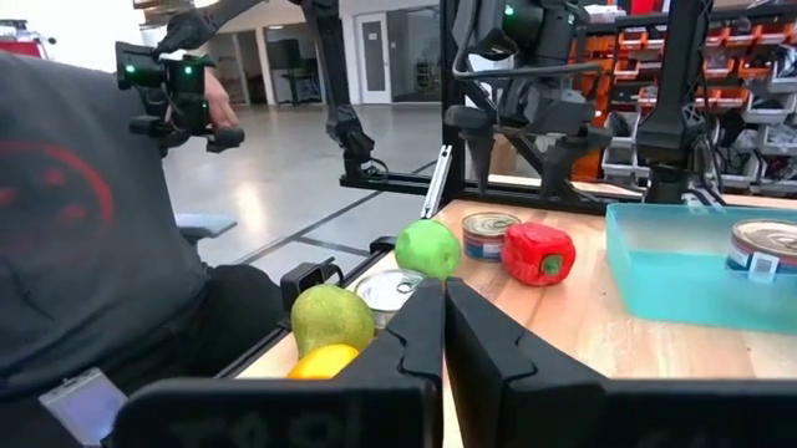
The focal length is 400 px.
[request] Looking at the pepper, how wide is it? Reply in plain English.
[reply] 8.7 centimetres, roughly.
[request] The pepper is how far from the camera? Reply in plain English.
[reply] Looks like 47.2 centimetres.
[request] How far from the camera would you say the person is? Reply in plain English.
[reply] It's about 50.7 centimetres away.
